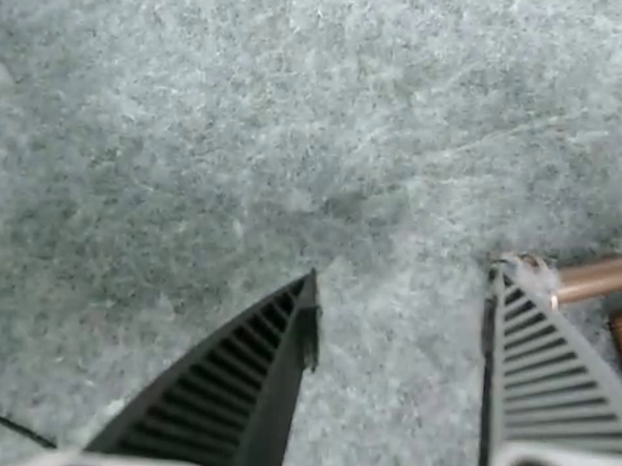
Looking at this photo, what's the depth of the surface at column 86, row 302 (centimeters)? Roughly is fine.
The camera is 17cm from the surface at column 86, row 302.

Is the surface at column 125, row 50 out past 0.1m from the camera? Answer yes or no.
yes

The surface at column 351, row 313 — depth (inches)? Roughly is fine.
The surface at column 351, row 313 sits about 7in away.

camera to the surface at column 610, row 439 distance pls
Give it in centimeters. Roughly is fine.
8cm.

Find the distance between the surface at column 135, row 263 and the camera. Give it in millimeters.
It's roughly 174mm from the lens.

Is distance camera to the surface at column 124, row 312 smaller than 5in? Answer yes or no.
no

